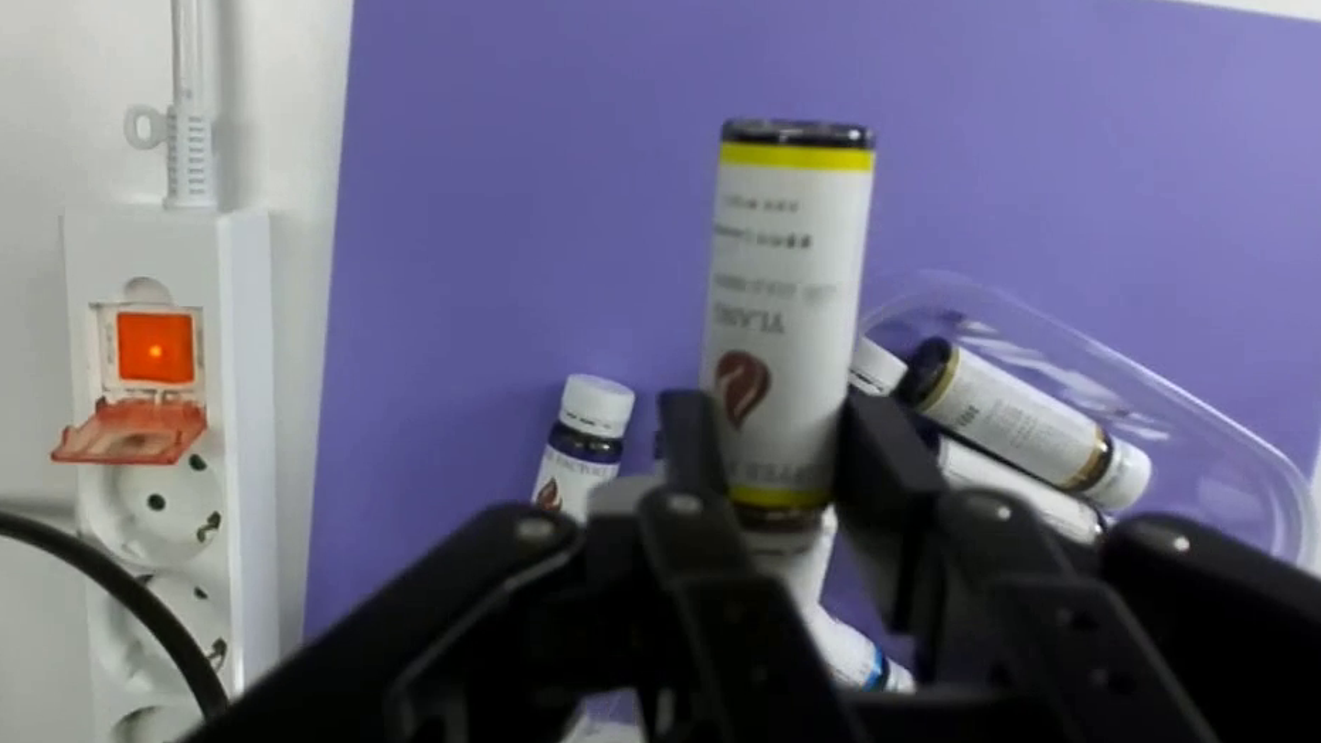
how wide the bottle is?
Answer:
0.023 metres.
How far away from the viewer does the bottle sit?
Answer:
0.155 metres.
What does the bottle measure lengthwise?
Answer:
0.063 metres.
